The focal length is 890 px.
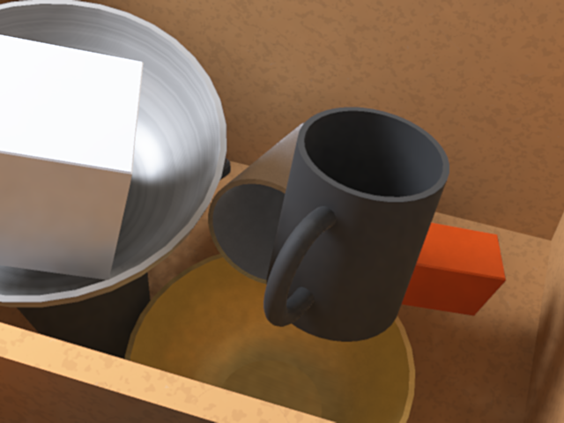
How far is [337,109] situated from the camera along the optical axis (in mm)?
421

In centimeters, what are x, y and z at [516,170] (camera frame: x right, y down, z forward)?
(15.0, -2.6, 57.4)

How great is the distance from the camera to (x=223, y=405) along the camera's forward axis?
11.79 inches

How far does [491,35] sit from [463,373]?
20.4 cm

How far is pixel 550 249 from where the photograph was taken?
60.9 centimetres

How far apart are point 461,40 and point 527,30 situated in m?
0.04

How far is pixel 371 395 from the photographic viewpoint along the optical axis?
0.52 metres

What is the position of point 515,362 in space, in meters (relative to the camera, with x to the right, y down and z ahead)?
(0.145, 0.094, 0.557)

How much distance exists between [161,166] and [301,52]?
13.6 cm

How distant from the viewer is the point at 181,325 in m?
0.54

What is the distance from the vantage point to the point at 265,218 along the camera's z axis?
54.4cm

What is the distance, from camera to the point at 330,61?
1.806ft

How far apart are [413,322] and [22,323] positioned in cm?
25.0

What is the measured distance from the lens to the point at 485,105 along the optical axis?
540 mm

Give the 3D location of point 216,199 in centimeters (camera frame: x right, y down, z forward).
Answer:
(-3.6, -0.7, 49.4)

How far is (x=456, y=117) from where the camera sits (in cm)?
55.5

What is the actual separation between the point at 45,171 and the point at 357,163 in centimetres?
15.7
